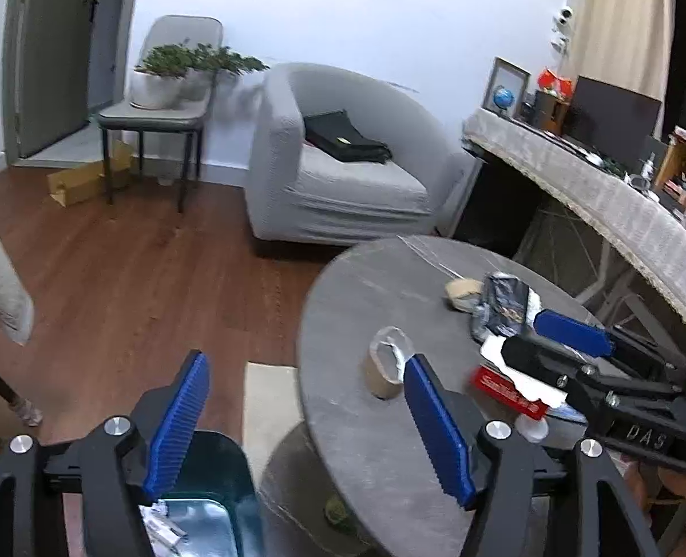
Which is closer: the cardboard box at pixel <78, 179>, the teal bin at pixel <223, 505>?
The closer one is the teal bin.
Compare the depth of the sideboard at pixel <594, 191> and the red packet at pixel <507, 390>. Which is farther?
The sideboard is further away.
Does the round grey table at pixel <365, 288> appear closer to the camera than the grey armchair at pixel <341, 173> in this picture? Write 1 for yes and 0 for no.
1
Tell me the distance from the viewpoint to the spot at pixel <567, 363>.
Estimated at 135 millimeters.
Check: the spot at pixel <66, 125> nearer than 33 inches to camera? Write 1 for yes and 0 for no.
0
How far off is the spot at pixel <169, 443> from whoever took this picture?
Estimated at 68 millimeters.
